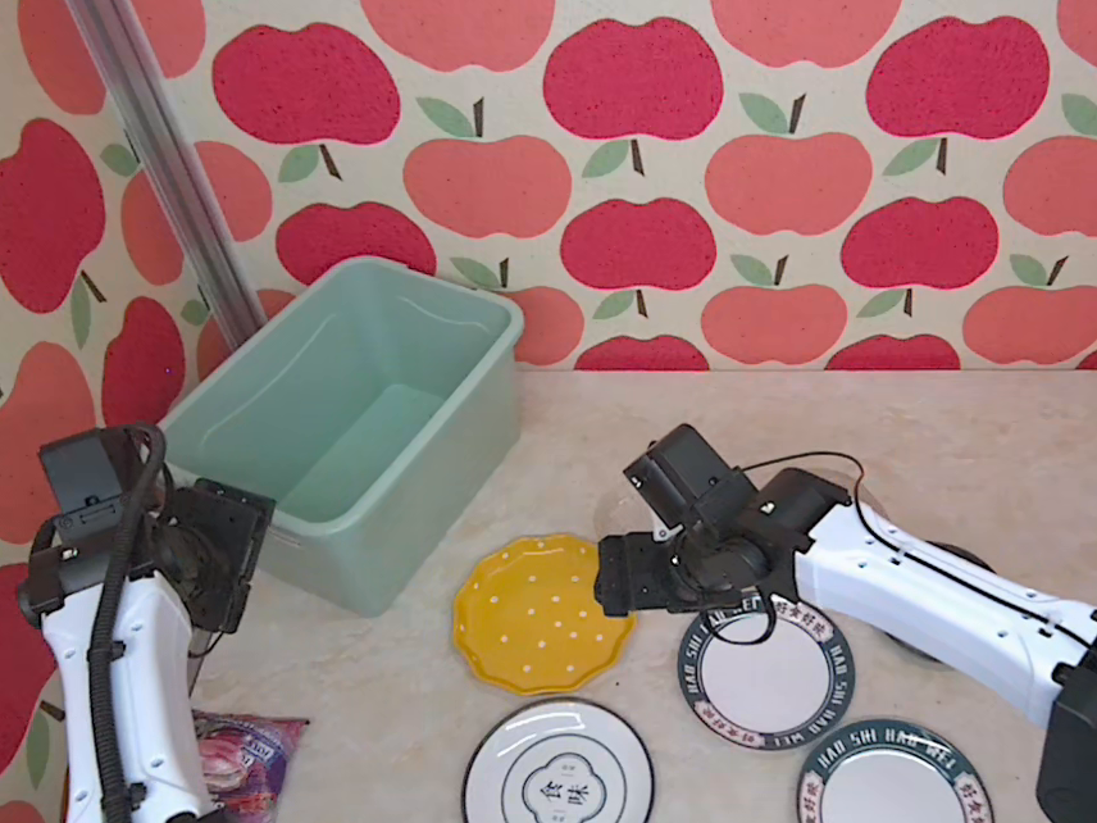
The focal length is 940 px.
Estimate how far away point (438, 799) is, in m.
0.89
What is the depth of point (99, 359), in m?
0.91
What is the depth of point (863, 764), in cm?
90.4
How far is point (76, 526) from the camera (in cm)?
59.9
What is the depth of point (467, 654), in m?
0.96
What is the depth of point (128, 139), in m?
0.96
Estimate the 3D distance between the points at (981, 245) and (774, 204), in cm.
26.0
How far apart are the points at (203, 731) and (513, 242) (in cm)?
62.3
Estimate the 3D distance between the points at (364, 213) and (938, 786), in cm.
87.2
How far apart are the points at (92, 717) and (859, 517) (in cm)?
44.5
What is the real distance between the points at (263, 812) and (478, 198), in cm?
67.4
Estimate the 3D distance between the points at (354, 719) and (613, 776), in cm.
27.1
